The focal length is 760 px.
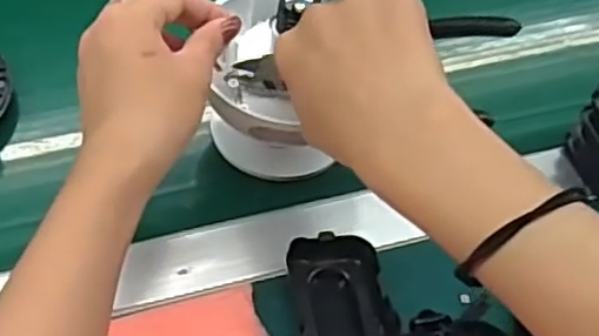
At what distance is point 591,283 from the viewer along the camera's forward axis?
0.282 m

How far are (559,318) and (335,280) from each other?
0.551 ft

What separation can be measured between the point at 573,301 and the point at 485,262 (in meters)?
0.034

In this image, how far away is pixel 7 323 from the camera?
0.271 m

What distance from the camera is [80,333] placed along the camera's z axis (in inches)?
11.19

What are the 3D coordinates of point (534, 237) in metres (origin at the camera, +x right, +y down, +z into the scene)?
(0.086, 0.026, 0.295)

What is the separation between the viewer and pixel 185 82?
357mm

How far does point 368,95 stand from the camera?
1.126 feet

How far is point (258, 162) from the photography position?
499 mm

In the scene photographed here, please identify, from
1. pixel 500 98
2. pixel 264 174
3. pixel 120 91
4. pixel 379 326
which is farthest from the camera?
pixel 500 98

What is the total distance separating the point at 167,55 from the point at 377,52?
99 millimetres

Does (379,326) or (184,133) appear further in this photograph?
(379,326)

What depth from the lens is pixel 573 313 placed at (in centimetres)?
28.5

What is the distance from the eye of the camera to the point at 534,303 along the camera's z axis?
294mm

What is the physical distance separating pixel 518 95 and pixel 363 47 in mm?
263

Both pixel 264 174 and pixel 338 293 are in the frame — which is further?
pixel 264 174

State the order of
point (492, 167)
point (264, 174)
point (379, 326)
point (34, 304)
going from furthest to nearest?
point (264, 174)
point (379, 326)
point (492, 167)
point (34, 304)

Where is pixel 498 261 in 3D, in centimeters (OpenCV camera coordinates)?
(7.5, 3.5, 30.0)

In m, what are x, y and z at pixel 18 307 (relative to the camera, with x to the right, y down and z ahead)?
(-0.105, 0.052, 0.275)

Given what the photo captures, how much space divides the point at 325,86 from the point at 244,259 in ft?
0.747

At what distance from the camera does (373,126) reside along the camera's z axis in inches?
13.16

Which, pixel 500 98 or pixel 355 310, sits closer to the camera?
pixel 355 310
